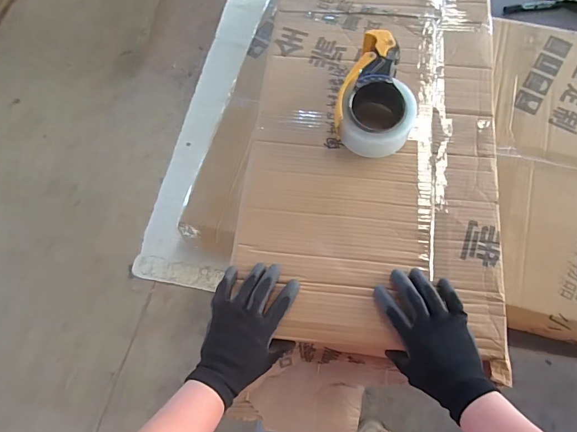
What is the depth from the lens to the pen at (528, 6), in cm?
77.0
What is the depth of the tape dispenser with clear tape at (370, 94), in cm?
53.0
